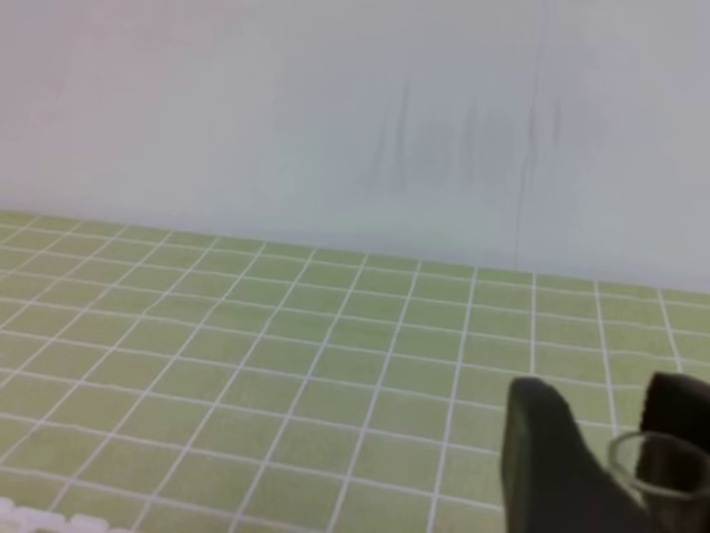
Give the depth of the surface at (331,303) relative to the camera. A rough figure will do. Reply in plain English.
The surface at (331,303) is at a depth of 21 inches.
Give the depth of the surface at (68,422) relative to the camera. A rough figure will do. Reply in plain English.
The surface at (68,422) is at a depth of 16 inches.
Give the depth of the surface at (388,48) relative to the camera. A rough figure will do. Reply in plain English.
The surface at (388,48) is at a depth of 19 inches.
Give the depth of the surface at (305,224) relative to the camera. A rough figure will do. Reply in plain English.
The surface at (305,224) is at a depth of 23 inches.
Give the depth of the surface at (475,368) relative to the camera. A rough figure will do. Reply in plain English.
The surface at (475,368) is at a depth of 18 inches.
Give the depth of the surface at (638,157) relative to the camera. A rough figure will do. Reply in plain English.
The surface at (638,157) is at a depth of 19 inches.
